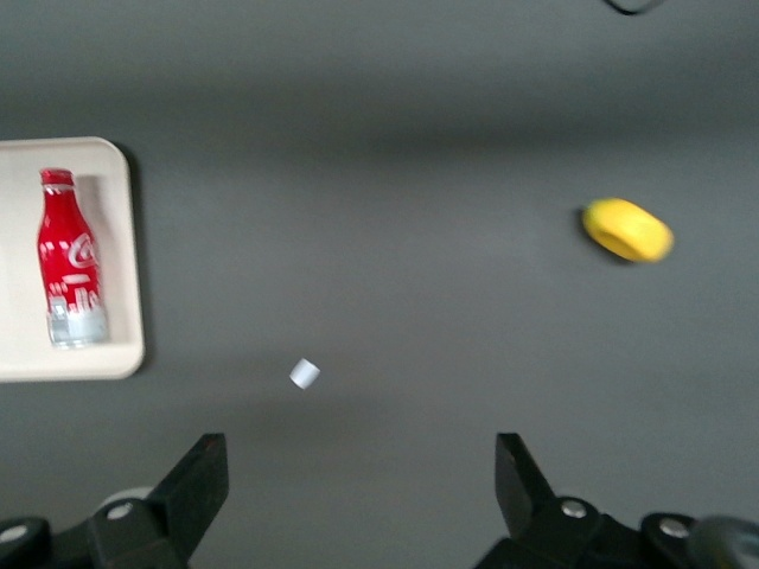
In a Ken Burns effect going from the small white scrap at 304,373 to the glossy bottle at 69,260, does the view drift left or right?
left
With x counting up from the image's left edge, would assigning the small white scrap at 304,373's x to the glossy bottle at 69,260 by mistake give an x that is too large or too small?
too large
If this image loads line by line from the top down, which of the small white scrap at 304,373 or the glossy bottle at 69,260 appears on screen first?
the glossy bottle
